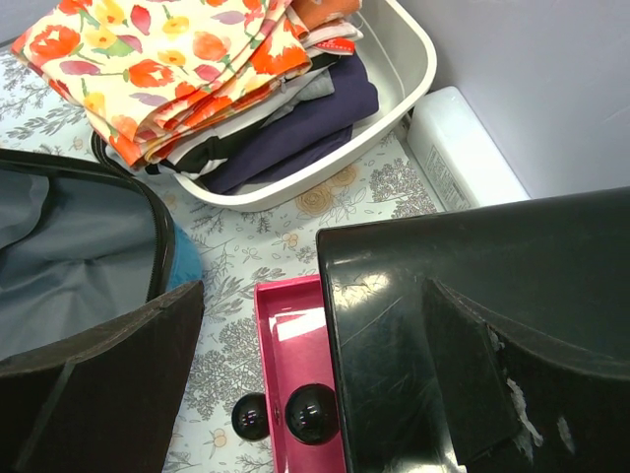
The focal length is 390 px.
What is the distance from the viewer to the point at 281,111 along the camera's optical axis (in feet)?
1.182

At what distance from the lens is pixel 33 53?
1.015 ft

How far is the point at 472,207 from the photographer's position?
35.0 centimetres

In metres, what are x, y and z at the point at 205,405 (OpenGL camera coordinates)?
(-0.100, -0.149, -0.349)

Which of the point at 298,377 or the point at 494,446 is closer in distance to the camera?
the point at 494,446

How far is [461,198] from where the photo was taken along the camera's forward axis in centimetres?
36.3

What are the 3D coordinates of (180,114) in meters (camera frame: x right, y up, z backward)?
(-0.104, 0.097, -0.296)

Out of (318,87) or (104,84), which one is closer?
(104,84)

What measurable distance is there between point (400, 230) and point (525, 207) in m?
0.069

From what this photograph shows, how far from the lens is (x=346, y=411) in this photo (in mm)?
173

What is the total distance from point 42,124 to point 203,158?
0.283 meters

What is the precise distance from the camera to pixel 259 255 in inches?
15.41

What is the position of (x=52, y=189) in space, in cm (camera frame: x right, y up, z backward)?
(-22.2, 4.3, -32.3)

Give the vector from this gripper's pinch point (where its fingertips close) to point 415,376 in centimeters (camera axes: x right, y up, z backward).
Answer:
(4.7, -4.2, -2.5)

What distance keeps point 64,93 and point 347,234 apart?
0.268m

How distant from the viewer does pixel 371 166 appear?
41.6 centimetres

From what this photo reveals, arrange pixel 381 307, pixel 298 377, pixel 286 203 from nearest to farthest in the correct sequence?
pixel 381 307 < pixel 298 377 < pixel 286 203

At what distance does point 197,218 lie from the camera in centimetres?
40.9

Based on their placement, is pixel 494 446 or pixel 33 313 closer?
pixel 494 446

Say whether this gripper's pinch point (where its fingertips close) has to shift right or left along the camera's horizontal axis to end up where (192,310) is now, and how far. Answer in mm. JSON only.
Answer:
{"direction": "left", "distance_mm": 41}

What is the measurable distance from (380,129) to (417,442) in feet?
0.831

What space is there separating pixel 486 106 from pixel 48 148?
18.91 inches

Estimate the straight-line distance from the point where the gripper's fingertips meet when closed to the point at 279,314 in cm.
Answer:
15.7

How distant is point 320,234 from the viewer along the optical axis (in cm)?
21.1

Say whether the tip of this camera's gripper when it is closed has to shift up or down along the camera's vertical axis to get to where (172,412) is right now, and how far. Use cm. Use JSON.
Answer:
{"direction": "down", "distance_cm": 3.3}

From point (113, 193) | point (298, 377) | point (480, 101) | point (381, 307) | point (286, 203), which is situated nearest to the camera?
point (381, 307)

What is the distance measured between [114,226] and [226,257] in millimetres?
107
